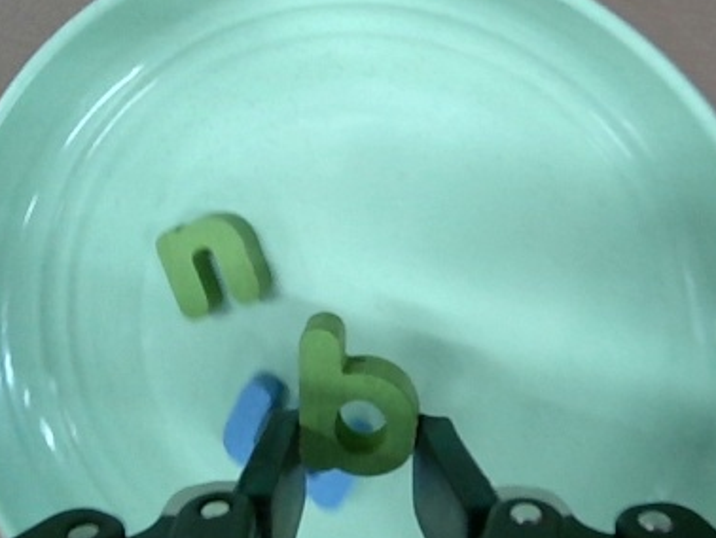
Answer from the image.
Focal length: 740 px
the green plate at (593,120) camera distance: 16.1 cm
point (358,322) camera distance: 19.0 cm
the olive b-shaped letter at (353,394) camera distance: 14.7 cm
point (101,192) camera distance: 19.1 cm
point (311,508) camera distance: 20.8 cm
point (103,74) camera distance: 17.3 cm
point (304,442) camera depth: 15.2 cm
